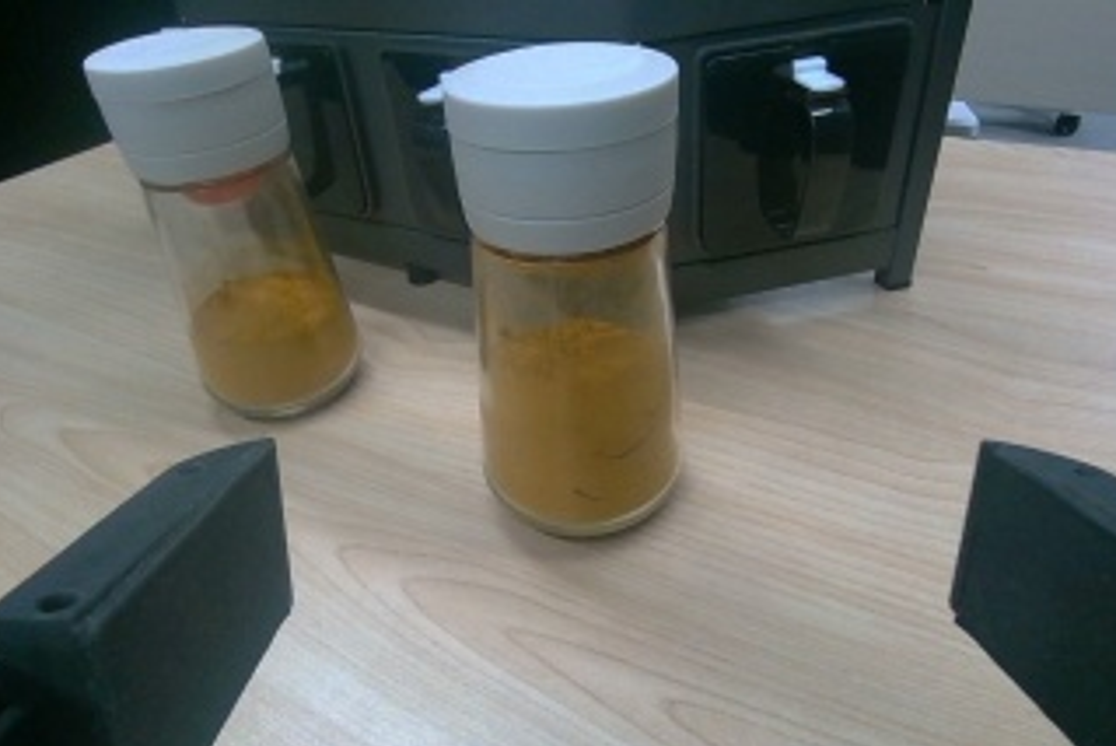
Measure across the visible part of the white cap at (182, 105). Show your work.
Actual size ≈ 5.4 cm
Endpoints: (111, 125), (273, 81)
Size in the image = √((273 − 111)² + (125 − 81)²) = 168 px
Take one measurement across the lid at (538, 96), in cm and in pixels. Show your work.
Actual size ≈ 5.4 cm
Endpoints: (446, 96), (673, 96)
Size in the image = 673 − 446 = 227 px
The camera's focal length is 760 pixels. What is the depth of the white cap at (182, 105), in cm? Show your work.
Distance from the camera = focal length × actual size ÷ size in the image = 760 × 5.4 ÷ 168 = 24.4 cm
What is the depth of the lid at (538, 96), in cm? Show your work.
Distance from the camera = focal length × actual size ÷ size in the image = 760 × 5.4 ÷ 227 = 18.1 cm
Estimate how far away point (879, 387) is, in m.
0.306
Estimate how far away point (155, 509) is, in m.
0.077
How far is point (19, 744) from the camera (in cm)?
6.1
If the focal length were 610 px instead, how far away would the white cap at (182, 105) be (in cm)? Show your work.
Distance from the camera = focal length × actual size ÷ size in the image = 610 × 5.4 ÷ 168 = 19.6 cm
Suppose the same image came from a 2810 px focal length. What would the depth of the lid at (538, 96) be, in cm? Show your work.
Distance from the camera = focal length × actual size ÷ size in the image = 2810 × 5.4 ÷ 227 = 66.8 cm
